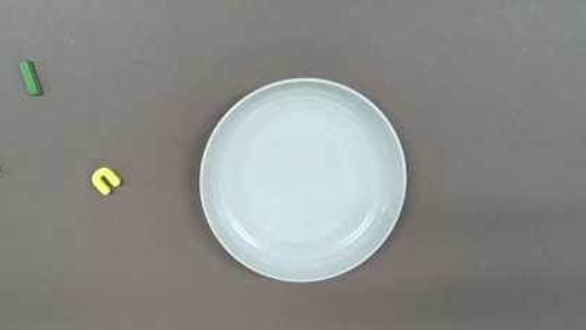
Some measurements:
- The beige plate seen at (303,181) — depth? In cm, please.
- 55 centimeters
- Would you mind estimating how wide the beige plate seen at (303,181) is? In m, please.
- 0.20 meters
